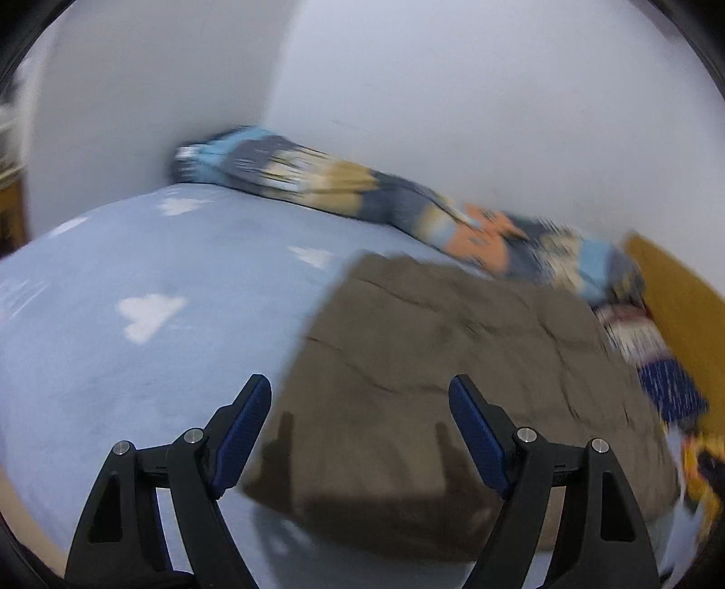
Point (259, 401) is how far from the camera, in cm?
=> Maybe 9.6 centimeters.
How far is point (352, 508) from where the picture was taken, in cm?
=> Roughly 11.8 centimeters from the viewpoint.
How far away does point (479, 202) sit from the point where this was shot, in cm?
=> The depth is 108.8 centimeters.
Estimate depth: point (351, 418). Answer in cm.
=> Roughly 15.6 centimeters from the viewpoint.
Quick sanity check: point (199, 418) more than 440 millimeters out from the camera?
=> Nope
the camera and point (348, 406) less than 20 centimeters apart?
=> Yep
